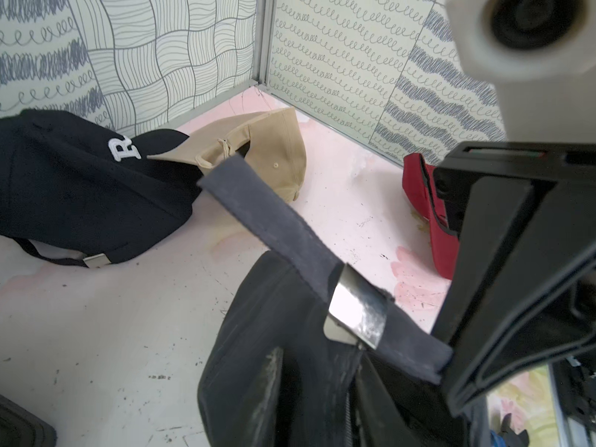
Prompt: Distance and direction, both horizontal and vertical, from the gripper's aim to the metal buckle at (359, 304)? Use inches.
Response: right by 0.5 inches, up by 1.3 inches

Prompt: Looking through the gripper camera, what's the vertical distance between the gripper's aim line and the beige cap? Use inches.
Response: up by 0.9 inches

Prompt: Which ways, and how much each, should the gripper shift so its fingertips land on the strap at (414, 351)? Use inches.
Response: right by 1.2 inches, up by 0.8 inches, back by 0.5 inches

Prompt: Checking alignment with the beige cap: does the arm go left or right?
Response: left

